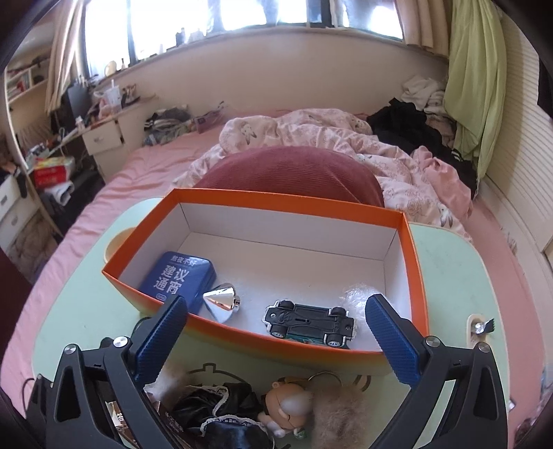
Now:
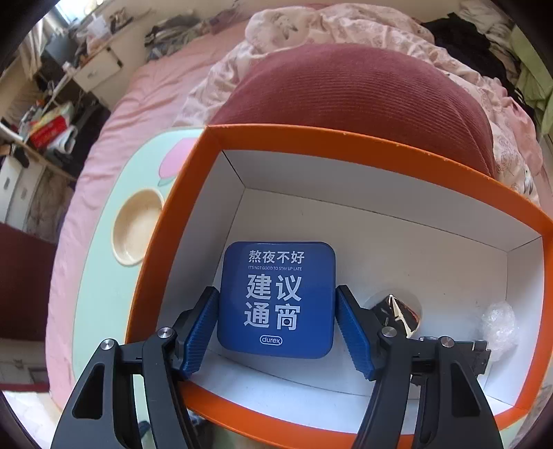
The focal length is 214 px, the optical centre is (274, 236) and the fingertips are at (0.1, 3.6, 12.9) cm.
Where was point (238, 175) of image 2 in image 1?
[187, 222]
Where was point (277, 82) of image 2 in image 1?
[223, 173]
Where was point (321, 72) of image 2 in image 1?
[248, 166]
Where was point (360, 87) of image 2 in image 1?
[266, 173]
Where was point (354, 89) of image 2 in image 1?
[262, 174]
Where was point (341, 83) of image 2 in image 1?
[257, 171]
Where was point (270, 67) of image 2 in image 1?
[223, 163]
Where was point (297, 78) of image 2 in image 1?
[235, 169]
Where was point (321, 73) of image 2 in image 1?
[248, 166]
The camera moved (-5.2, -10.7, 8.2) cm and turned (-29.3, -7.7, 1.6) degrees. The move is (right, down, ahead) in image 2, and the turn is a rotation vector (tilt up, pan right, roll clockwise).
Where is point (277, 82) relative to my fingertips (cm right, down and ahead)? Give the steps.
Same point in image 1: (223, 173)
Lens distortion: too large to triangulate
Estimated depth ≈ 16.9 cm
Right of the camera ≈ 0.2 cm
Down from the camera ≈ -15.0 cm
Offset = (right, down, depth) - fingertips = (0.2, -15.0, 16.9) - (0.1, 3.6, 12.9) = (0.1, -18.6, 4.0) cm
Between the fingers? no
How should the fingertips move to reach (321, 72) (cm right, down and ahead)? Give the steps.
Same point in image 1: (248, 166)
Lens distortion: too large to triangulate
Estimated depth ≈ 15.1 cm
Right of the camera ≈ 4.3 cm
Down from the camera ≈ -15.1 cm
Offset = (right, down, depth) - fingertips = (4.3, -15.1, 15.1) - (0.1, 3.6, 12.9) = (4.2, -18.7, 2.2) cm
Between the fingers? no
